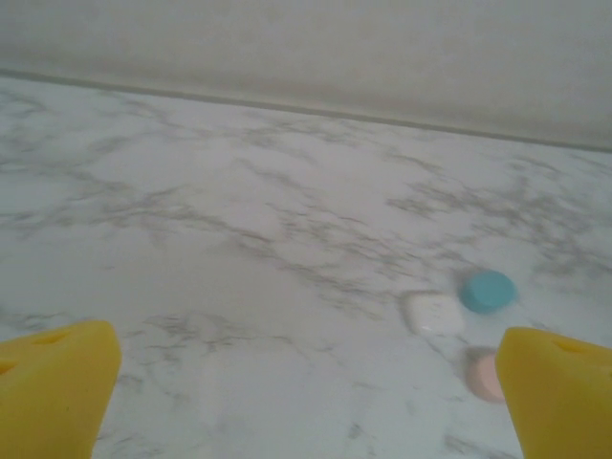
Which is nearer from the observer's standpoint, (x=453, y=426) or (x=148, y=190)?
(x=453, y=426)

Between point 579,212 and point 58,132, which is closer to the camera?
point 58,132

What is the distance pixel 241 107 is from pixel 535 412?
53.2 centimetres

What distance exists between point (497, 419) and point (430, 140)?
1.335ft

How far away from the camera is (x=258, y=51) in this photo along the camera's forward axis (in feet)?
1.715

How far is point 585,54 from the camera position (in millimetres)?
564

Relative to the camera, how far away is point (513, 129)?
2.211ft

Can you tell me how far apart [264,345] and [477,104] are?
1.759ft

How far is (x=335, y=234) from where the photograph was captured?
1.436 ft

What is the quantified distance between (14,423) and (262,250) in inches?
13.43

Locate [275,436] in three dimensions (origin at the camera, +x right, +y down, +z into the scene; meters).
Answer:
(-0.022, 0.166, 0.298)

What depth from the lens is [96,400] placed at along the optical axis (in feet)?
0.288

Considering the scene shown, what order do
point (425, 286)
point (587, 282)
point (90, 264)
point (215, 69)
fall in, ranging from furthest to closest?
point (215, 69) > point (587, 282) > point (425, 286) > point (90, 264)

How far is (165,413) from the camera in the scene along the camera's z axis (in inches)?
11.48

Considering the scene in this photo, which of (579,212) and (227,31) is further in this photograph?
(579,212)

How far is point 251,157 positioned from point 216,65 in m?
0.160

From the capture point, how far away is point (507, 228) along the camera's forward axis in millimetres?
505

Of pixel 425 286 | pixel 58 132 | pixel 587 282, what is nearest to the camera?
pixel 425 286

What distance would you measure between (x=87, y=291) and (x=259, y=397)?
18.1 centimetres

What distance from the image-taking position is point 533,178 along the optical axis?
58.9 centimetres

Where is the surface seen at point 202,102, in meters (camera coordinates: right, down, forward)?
(-0.144, -0.181, 0.534)

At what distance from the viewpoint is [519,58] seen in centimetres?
56.1

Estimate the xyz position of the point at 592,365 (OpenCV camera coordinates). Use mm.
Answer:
(57, 27, 73)
